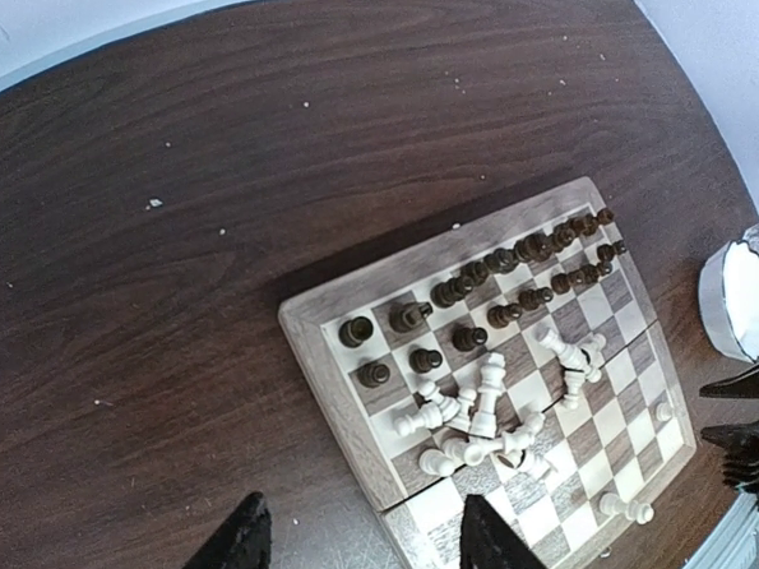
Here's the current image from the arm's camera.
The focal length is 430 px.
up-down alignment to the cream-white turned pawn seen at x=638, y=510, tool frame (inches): down by 6.0
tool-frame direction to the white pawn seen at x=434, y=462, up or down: down
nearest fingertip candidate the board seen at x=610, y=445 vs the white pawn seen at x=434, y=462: white pawn
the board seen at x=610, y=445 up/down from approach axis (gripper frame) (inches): down by 5.6
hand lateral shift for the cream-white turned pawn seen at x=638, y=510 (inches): right by 7.7
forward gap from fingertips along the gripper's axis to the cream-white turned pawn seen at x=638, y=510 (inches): 3.6
